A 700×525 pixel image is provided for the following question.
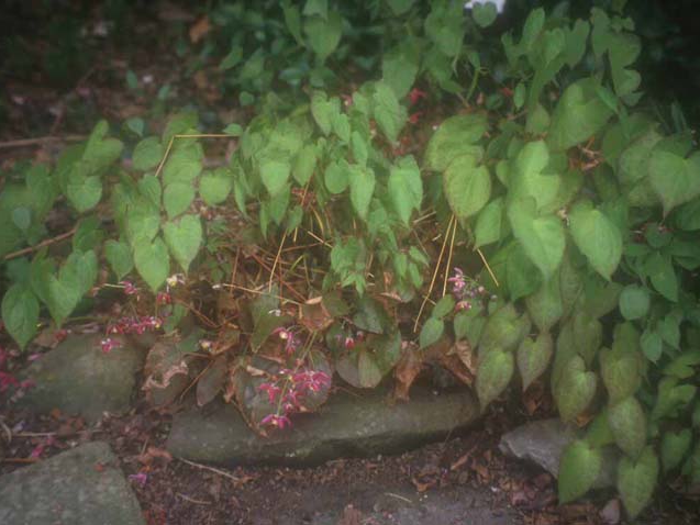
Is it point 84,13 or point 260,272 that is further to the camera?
point 84,13

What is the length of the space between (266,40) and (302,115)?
45.2 inches

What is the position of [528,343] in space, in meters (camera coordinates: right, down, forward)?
(0.48, 0.22, 1.97)

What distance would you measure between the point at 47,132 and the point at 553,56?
8.56 feet

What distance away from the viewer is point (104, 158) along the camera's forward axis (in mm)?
2002

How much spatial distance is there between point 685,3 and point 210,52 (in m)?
2.25

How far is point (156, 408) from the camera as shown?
223 centimetres

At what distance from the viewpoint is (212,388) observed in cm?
217

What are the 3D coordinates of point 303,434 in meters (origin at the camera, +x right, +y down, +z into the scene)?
(-0.14, 0.51, 2.17)

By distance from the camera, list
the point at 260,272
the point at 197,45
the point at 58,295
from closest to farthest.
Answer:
the point at 58,295 < the point at 260,272 < the point at 197,45

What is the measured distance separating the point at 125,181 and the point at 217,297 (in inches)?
17.7

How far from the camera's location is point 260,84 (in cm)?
296

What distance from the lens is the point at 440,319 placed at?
205 centimetres

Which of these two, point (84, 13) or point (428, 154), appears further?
point (84, 13)

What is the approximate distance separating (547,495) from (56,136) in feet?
9.07

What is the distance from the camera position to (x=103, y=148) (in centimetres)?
201

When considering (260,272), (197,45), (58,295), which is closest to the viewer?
(58,295)

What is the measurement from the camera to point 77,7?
4.42 metres

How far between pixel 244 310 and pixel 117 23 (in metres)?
2.76

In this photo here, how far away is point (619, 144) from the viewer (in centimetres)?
192

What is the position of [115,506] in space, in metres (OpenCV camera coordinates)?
(-0.64, 0.67, 1.99)

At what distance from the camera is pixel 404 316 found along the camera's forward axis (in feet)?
7.29
